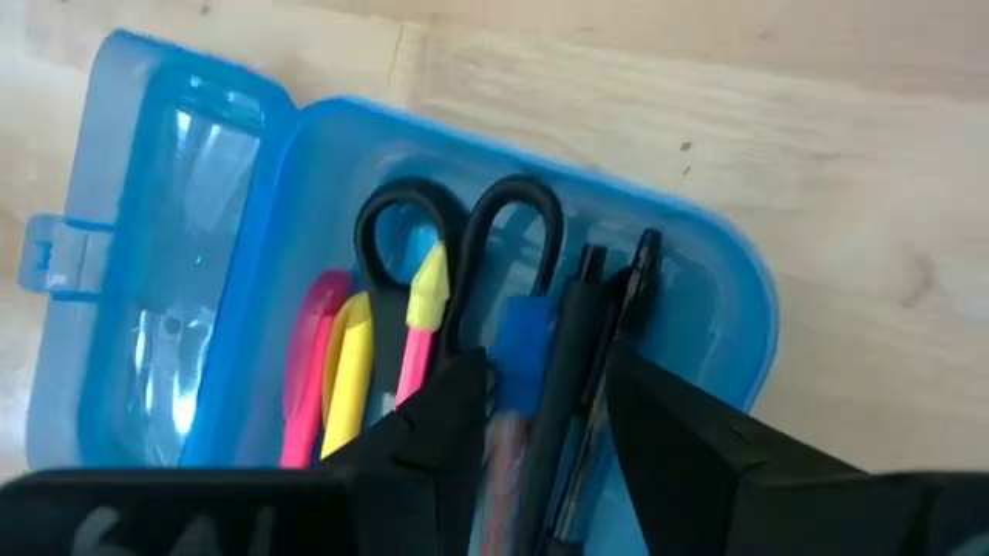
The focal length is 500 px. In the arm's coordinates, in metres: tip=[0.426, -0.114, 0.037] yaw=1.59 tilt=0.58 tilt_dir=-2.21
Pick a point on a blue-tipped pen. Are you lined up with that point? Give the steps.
Blue-tipped pen: at (523, 348)
Spot straight below the gripper: (568, 354)
Gap right in the picture ≈ -0.012 m
Gap up in the picture ≈ 0.001 m
Picture right, in the arm's axes = (cos(yaw), sin(yaw)) = (cos(1.59), sin(1.59)) = (-0.019, 1.000)
Picture up, in the arm's axes = (-sin(yaw), cos(yaw)) = (-1.000, -0.019)
Move = gap right × picture right + gap up × picture up = -0.012 × (-0.019, 1.000) + 0.001 × (-1.000, -0.019) = (-0.001, -0.012) m
New position = tip + move = (0.426, -0.114) + (-0.001, -0.012) = (0.425, -0.126) m
Distance to move = √((-0.001)² + (-0.012)²) = 0.012 m
Lined up (within 0.02 m)? 0.012 < 0.02, so yes
